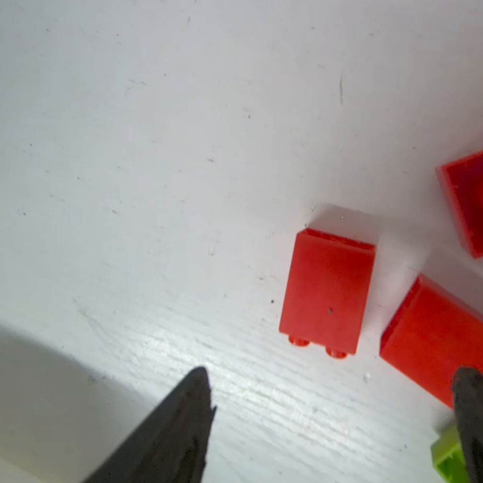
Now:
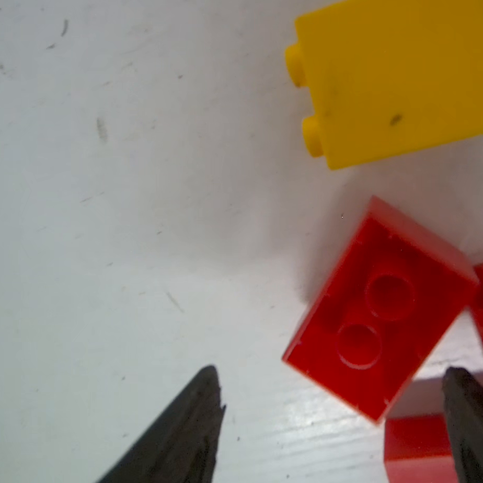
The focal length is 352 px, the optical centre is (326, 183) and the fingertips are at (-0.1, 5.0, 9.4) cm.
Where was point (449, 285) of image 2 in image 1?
out of view
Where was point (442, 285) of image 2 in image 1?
out of view
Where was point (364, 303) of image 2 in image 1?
out of view
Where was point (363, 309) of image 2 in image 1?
out of view
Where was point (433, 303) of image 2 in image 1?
out of view
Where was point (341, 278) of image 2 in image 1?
out of view
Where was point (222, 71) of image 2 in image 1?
out of view
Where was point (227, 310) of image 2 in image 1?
[376, 126]
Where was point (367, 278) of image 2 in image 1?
out of view
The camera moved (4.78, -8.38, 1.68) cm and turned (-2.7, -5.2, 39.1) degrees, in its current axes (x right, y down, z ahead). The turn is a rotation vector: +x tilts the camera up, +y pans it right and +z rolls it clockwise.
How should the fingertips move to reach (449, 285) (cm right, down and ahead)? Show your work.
In image 1: out of view, so can't triangulate
Depth by eye ≈ 8.9 cm
Right of the camera ≈ 3.1 cm
Down from the camera ≈ 2.4 cm
From the fingertips = (right, down, depth) − fingertips = (3.1, 2.4, 8.9) − (-0.1, 5.0, 9.4) = (3.2, -2.6, -0.5) cm
Would closing now pinch that exact spot? no
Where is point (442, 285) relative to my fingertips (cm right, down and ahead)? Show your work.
In image 1: out of view, so can't triangulate
Depth by eye ≈ 8.9 cm
Right of the camera ≈ 2.9 cm
Down from the camera ≈ 2.4 cm
From the fingertips = (right, down, depth) − fingertips = (2.9, 2.4, 8.9) − (-0.1, 5.0, 9.4) = (3.0, -2.6, -0.5) cm
Would closing now pinch that exact spot? no
